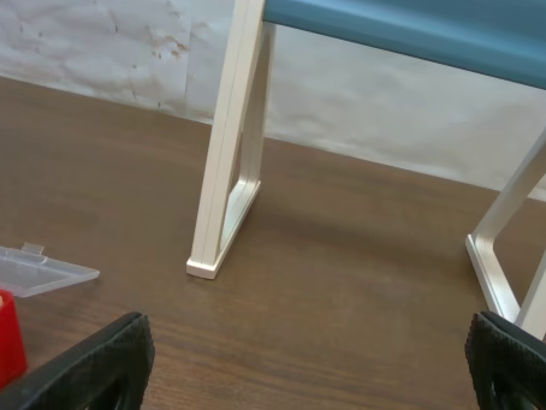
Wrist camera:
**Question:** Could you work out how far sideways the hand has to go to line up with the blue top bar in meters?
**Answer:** right: 0.155 metres

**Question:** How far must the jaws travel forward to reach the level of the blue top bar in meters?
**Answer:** 0.220 metres

